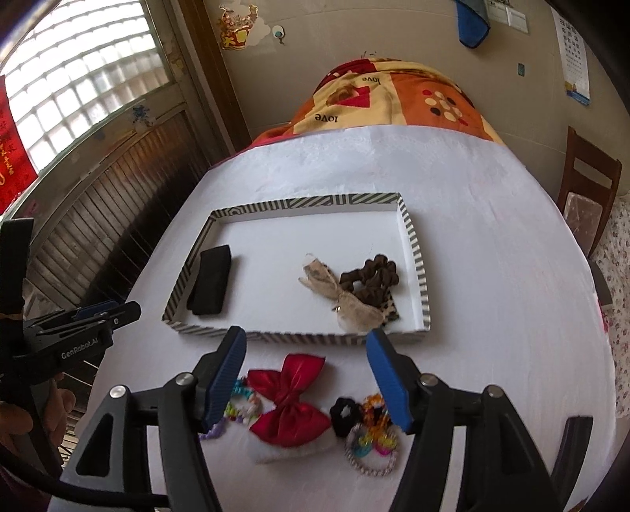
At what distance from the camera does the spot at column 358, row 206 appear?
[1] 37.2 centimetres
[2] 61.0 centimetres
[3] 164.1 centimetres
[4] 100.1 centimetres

1

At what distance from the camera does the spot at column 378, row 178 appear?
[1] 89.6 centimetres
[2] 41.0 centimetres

2

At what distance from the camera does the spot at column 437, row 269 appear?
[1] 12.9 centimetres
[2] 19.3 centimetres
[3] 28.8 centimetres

3

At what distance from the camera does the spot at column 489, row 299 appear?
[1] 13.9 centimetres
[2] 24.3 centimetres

2

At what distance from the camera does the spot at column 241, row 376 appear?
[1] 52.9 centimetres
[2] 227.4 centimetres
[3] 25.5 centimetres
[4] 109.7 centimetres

3

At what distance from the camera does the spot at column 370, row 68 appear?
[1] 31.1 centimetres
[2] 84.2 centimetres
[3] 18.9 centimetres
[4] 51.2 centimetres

4

